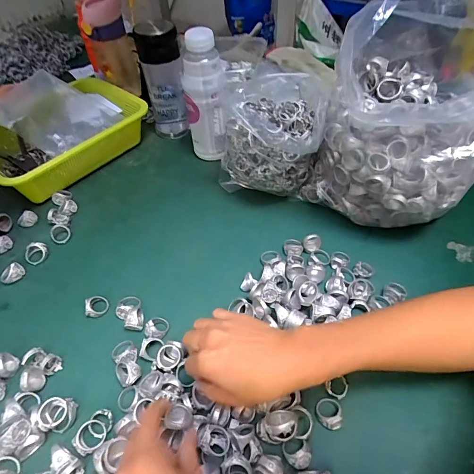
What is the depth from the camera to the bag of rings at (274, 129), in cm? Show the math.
Edge pixels: (274, 65), (274, 194)
Physical span parallel to the image plane ≈ 19.0 cm
Span in pixels = 194 - 65 = 129 px
Focal length ≈ 350 px
Distance = focal length × physical span / span in pixels = 350 × 19.0 / 129 = 51.6 cm
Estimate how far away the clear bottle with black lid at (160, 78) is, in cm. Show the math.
Edge pixels: (152, 21), (175, 138)
Physical span parallel to the image plane ≈ 21.3 cm
Span in pixels = √((175 - 152)² + (138 - 21)²) = 119 px
Distance = focal length × physical span / span in pixels = 350 × 21.3 / 119 = 62.6 cm
